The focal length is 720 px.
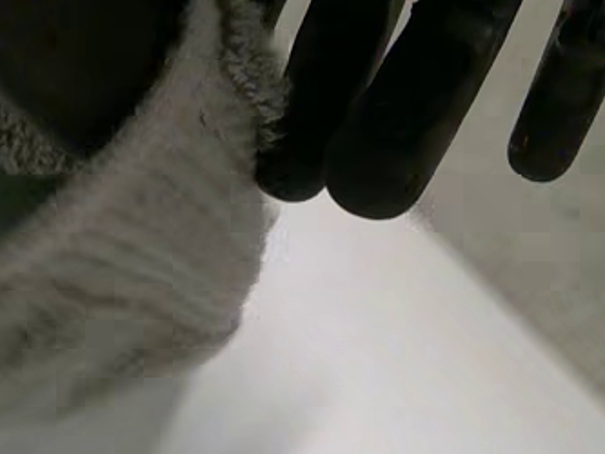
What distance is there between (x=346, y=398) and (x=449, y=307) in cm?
22.1

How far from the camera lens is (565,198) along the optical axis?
0.640 metres

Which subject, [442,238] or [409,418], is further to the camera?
[442,238]

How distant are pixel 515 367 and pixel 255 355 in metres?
0.298

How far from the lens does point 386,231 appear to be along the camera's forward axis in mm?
606

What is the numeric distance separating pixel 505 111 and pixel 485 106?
1.8 cm

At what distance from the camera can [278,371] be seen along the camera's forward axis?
0.355m

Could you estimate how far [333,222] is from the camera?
0.546 meters

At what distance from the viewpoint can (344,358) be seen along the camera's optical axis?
0.407 m

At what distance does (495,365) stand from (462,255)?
0.515 feet

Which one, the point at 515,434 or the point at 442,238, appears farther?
the point at 442,238

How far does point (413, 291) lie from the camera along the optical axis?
0.551 metres

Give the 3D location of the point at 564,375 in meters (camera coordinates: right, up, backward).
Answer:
(0.236, -0.134, -0.647)

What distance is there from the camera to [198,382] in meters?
0.311

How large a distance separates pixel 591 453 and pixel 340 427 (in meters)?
0.299

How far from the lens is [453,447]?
0.416 m

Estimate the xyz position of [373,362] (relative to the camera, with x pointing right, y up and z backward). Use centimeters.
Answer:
(4.2, -8.1, -42.5)

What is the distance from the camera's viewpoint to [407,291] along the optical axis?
0.545 metres

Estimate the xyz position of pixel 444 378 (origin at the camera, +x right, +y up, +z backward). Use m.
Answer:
(0.094, -0.101, -0.474)

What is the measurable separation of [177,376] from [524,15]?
464 millimetres
